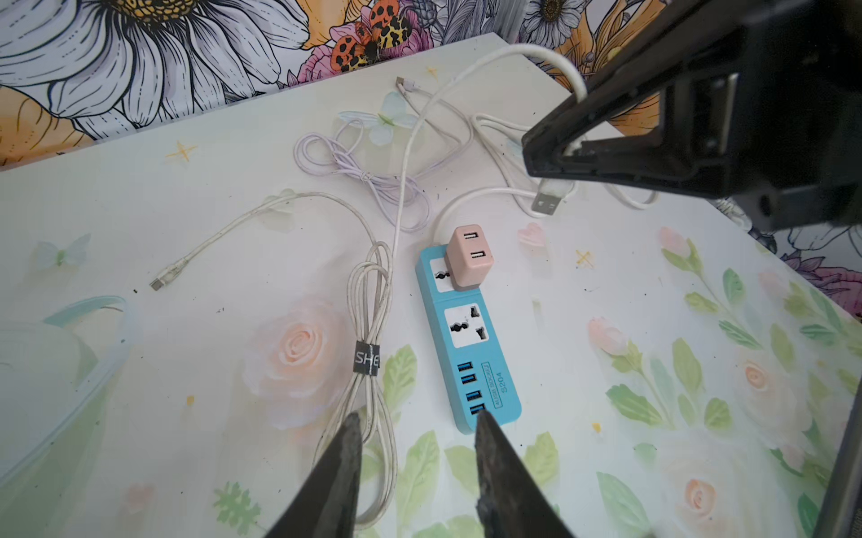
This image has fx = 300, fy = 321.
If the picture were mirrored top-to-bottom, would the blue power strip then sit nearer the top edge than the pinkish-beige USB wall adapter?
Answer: Yes.
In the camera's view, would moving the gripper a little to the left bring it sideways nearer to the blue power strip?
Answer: No.
